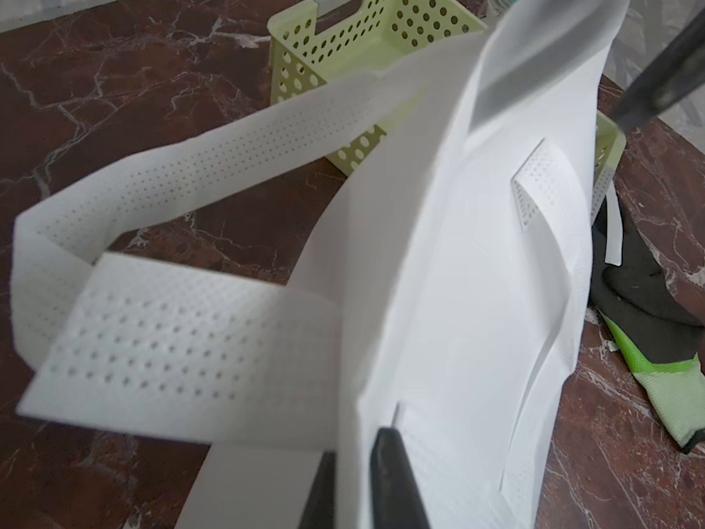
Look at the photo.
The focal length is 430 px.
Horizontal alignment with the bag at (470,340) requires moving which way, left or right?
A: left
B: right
B

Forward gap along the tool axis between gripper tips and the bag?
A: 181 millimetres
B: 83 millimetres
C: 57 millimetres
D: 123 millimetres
C

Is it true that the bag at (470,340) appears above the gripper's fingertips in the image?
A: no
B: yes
B

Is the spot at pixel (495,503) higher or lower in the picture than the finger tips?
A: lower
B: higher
A

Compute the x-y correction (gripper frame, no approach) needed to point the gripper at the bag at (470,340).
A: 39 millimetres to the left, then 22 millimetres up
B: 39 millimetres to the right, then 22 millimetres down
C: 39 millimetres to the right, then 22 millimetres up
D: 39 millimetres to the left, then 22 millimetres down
B

